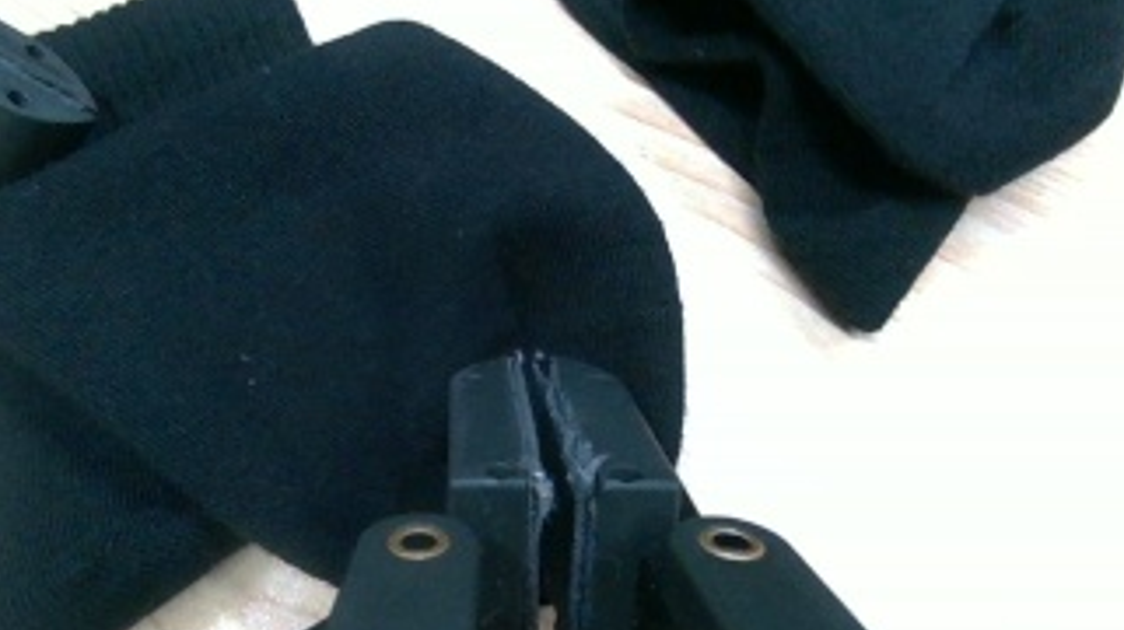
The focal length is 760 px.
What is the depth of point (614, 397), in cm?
9.0
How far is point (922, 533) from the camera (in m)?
0.111
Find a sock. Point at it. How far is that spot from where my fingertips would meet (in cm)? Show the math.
Where the fingertips would meet: pixel (513, 450), depth ≈ 11.2 cm
Sock: pixel (204, 309), depth ≈ 9.5 cm
Ahead = object depth − fingertip depth = 9.5 − 11.2 = -1.7 cm
Right of the fingertips ≈ -4.0 cm
Down from the fingertips ≈ -1.9 cm
Distance = √(ahead² + right² + down²) = √((-1.7)² + (-4.0)² + (-1.9)²) = 4.7 cm
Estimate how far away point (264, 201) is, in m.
0.100
